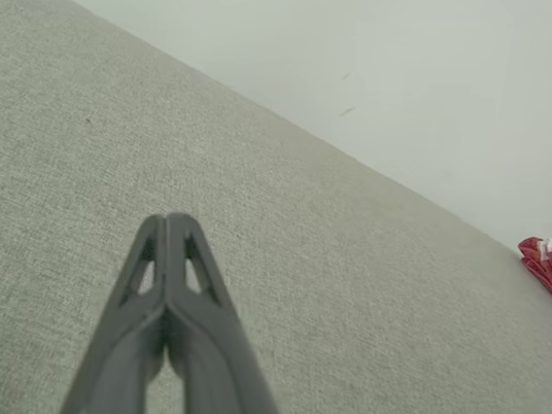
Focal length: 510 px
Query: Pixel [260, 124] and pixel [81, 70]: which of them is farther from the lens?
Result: pixel [260, 124]
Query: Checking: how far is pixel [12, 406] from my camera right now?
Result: 13.7cm
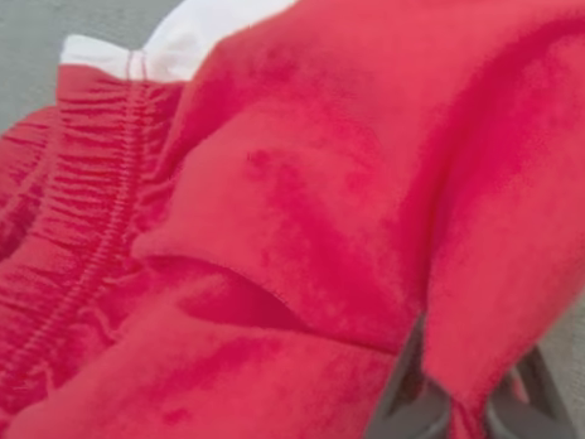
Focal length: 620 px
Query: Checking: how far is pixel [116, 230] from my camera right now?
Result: 16.2cm
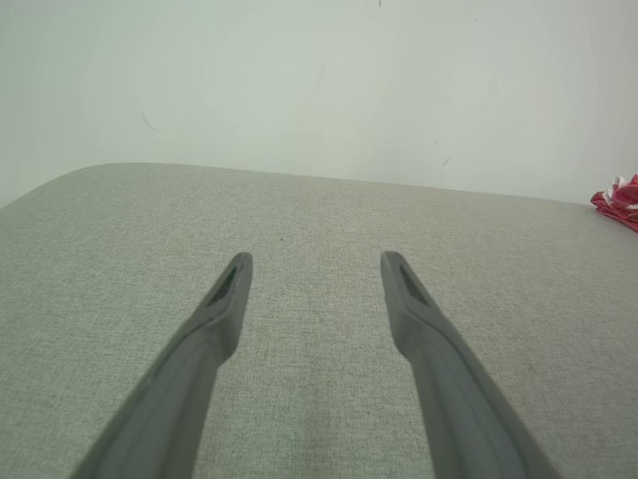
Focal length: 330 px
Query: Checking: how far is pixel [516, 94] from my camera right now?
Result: 56.2cm
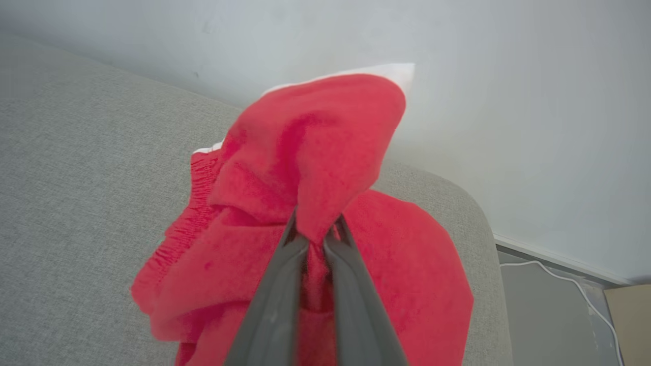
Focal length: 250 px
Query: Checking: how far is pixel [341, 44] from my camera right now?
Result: 35.1cm
